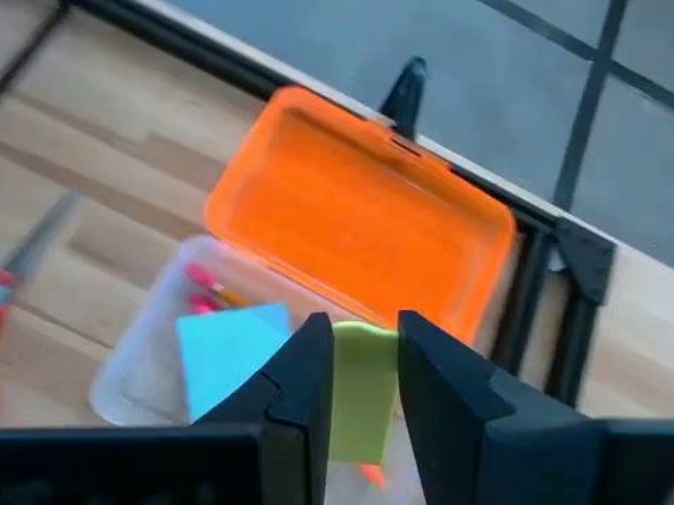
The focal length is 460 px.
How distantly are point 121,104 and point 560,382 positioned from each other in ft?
1.38

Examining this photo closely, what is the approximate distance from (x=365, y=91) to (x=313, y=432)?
4.584 ft

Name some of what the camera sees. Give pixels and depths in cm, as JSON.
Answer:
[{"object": "short yellow-green tube", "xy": [357, 400], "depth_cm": 10.8}]

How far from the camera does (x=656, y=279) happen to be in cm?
44.4

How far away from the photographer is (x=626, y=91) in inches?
66.12

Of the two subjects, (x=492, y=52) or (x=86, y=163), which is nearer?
(x=86, y=163)

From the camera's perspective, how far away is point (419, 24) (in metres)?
1.51

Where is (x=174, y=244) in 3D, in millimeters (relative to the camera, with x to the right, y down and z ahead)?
(-123, -6, 343)

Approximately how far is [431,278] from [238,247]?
16.2 centimetres

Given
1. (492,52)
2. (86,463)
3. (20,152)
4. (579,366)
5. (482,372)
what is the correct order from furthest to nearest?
(492,52)
(579,366)
(20,152)
(482,372)
(86,463)

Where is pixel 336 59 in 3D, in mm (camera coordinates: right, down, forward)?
(-3, -582, 1374)

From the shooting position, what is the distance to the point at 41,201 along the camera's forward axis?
32.7 centimetres

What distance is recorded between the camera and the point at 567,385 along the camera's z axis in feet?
1.23

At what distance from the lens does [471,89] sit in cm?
149.2

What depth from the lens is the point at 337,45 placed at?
138.6 cm

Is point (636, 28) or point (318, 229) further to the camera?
point (636, 28)

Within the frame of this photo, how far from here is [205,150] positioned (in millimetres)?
368

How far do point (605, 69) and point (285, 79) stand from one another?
1.73 metres
